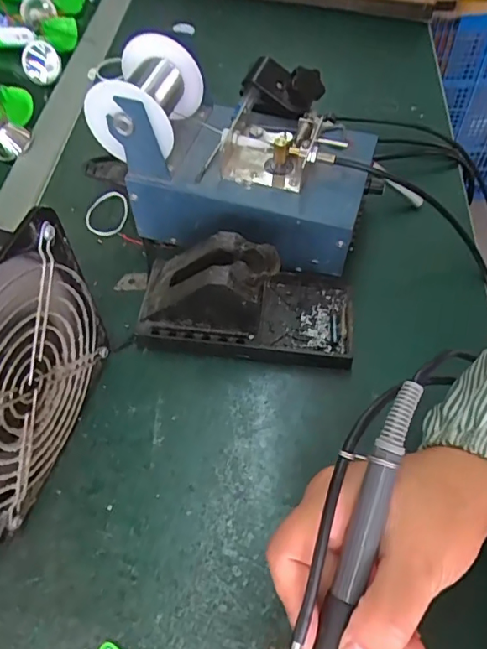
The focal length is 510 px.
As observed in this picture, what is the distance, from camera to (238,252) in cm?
34.9

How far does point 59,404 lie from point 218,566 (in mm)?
138

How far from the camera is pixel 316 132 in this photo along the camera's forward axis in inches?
15.56

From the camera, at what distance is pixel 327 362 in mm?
368

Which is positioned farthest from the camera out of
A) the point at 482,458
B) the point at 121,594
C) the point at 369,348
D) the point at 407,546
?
the point at 369,348

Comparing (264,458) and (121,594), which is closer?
(121,594)

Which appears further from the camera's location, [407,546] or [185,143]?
[185,143]

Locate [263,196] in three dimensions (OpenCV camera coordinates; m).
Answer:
(0.015, -0.095, 0.376)

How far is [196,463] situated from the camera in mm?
336

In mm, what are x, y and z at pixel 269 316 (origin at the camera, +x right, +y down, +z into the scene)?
(21, -6, 396)

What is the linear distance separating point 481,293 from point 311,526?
0.298m

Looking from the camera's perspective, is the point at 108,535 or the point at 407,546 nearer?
the point at 407,546

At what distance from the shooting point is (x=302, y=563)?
217mm

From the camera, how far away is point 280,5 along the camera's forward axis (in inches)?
28.78

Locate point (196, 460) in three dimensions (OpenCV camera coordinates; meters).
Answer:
(-0.031, 0.090, 0.337)

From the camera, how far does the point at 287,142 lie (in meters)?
0.384

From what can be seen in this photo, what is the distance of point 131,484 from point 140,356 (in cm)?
9.5

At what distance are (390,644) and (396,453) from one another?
0.071 m

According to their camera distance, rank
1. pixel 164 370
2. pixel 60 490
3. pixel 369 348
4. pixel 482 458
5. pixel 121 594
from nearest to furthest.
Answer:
pixel 482 458, pixel 121 594, pixel 60 490, pixel 164 370, pixel 369 348

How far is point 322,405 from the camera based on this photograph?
0.362 m

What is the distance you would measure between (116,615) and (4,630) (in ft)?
0.202

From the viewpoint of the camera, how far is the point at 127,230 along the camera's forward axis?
0.454 metres

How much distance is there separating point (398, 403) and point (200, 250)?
195mm
